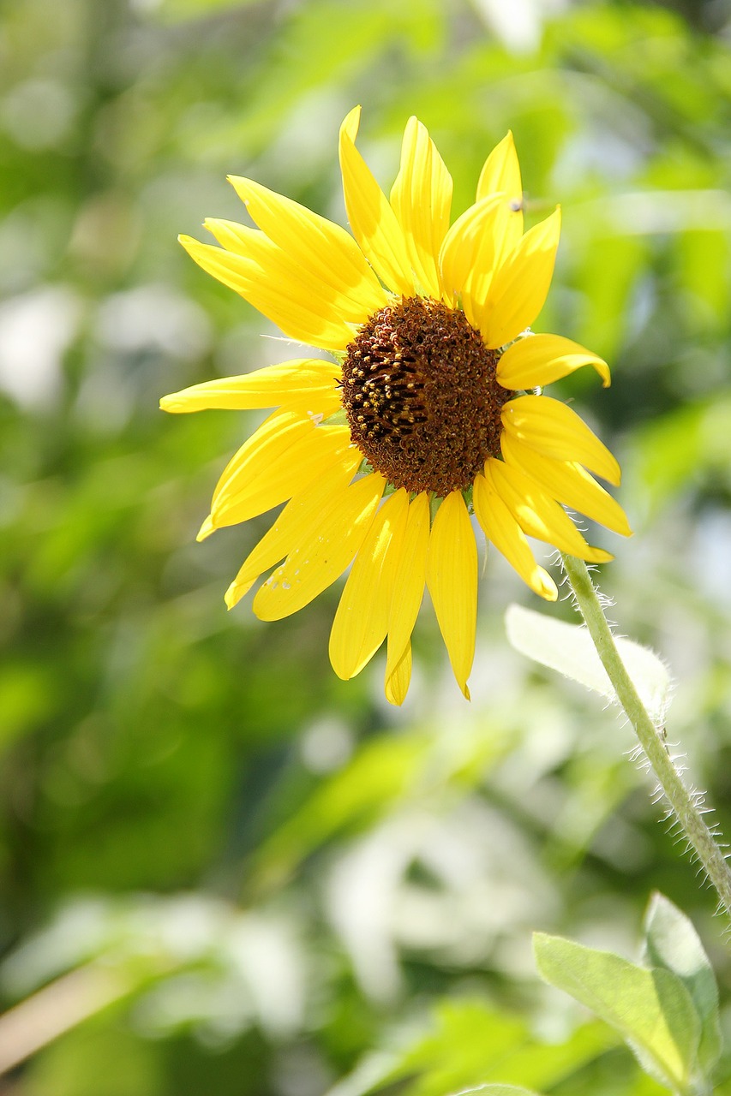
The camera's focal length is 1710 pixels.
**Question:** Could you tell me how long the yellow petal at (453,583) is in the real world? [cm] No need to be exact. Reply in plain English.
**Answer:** The estimated length of the yellow petal at (453,583) is 3 centimeters.

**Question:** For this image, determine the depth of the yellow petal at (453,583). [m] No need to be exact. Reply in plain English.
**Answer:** Relative to the camera, the yellow petal at (453,583) sits at a depth of 0.26 meters.

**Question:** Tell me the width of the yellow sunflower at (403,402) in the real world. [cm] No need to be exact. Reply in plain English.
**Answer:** The breadth of the yellow sunflower at (403,402) is about 9 centimeters.

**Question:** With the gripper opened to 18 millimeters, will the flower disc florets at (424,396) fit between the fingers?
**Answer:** no

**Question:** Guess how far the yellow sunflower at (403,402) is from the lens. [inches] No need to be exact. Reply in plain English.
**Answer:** The yellow sunflower at (403,402) has a depth from the camera of 10 inches.

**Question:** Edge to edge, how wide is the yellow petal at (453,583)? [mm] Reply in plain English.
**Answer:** The true width of the yellow petal at (453,583) is 7 millimeters.

